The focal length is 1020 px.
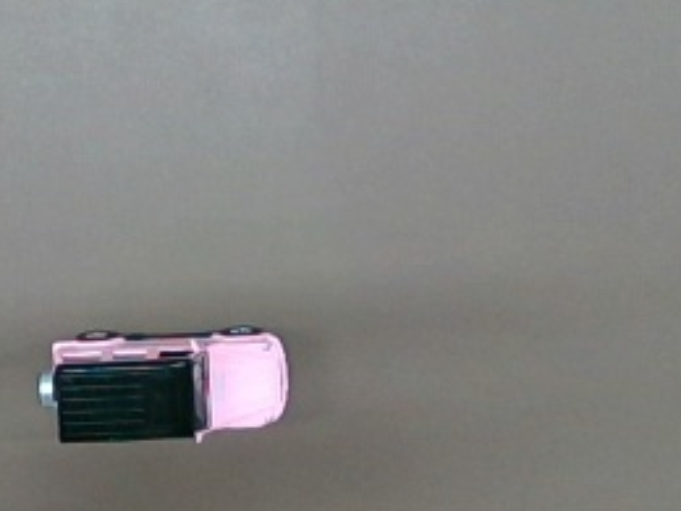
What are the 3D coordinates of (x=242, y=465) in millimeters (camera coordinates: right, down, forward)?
(-57, 119, 579)

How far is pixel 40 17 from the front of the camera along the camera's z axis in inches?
20.78

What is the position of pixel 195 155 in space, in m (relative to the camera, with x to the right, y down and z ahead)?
(-0.080, -0.055, 0.550)

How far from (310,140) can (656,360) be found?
23.4 cm

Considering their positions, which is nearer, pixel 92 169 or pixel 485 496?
pixel 92 169

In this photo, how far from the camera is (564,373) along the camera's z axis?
59.7 centimetres

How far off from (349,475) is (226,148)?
0.199 meters

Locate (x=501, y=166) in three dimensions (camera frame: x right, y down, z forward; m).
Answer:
(0.087, -0.049, 0.576)

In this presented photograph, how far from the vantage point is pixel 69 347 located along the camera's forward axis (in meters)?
0.534

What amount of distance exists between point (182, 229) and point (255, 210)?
42 millimetres

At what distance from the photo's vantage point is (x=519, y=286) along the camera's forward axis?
58.7 centimetres

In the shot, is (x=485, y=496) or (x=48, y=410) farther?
(x=485, y=496)

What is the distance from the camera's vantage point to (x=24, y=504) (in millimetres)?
563

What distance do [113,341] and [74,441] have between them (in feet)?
0.190

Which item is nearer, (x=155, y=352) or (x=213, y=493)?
(x=155, y=352)

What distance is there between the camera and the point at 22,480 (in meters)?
0.561

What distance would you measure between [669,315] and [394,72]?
0.209 metres

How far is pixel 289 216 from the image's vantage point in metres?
0.563

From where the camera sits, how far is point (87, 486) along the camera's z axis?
1.861 ft

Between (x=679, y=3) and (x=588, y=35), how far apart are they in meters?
0.053

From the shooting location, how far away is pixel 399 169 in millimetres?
568
